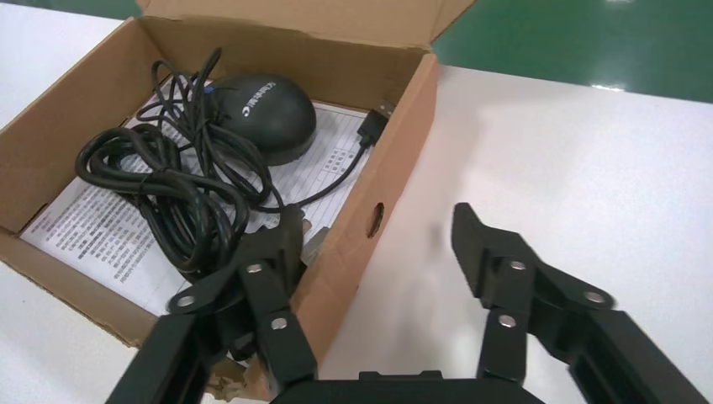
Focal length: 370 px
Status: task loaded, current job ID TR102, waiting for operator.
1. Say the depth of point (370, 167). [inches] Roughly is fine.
roughly 6 in
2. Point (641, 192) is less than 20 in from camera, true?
yes
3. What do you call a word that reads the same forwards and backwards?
It is called a palindrome.
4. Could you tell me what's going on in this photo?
A black two-fingered gripper is reaching over the side of an open cardboard box that holds a black mouse, coiled black cables and a printed sheet, on a white table.
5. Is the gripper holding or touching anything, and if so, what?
Nothing clearly gripped; its open fingers straddle the box's side
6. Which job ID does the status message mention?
TR102
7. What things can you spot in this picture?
Open cardboard box, black mouse, coiled black cables, printed paper, gripper fingers, white table
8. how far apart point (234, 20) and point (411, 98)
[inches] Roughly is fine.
roughly 6 in
